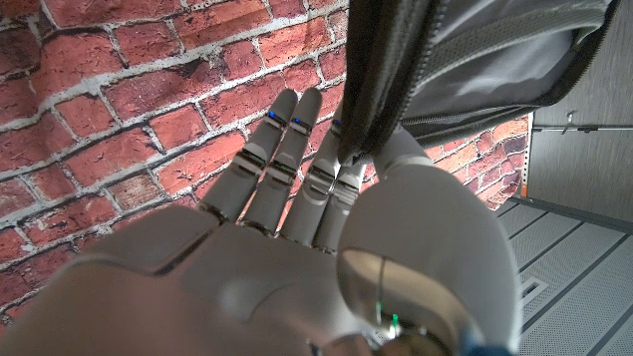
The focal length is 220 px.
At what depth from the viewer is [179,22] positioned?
1.400ft

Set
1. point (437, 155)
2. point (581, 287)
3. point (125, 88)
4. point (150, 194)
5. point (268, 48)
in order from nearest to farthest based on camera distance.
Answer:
point (125, 88), point (150, 194), point (268, 48), point (437, 155), point (581, 287)

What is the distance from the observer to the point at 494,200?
94.0cm

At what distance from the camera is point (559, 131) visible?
1.596 meters

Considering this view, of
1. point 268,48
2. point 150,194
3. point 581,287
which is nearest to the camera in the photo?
point 150,194

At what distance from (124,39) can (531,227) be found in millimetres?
2462

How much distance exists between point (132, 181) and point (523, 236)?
7.548 ft

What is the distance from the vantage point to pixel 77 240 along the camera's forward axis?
46.6 cm

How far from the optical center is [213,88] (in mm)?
455

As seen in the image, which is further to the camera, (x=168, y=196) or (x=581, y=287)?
(x=581, y=287)

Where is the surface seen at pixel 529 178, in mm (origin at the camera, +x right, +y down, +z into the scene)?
(1834, 1, 1870)

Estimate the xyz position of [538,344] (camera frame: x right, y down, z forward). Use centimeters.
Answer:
(109.2, 75.5, 104.5)

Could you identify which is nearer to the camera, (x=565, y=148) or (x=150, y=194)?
(x=150, y=194)

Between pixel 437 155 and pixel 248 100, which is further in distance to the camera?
pixel 437 155

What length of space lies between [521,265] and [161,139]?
6.654 ft

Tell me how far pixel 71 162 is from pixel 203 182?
0.227 m

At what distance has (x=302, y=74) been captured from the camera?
0.537 meters

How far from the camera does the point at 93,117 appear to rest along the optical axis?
397 mm

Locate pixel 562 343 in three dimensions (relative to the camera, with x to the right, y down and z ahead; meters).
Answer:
(1.189, 0.738, 1.026)

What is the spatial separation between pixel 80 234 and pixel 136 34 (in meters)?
0.388

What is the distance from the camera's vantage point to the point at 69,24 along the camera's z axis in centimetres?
35.7

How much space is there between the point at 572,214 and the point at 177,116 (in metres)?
2.584

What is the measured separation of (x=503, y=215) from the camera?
1866 mm
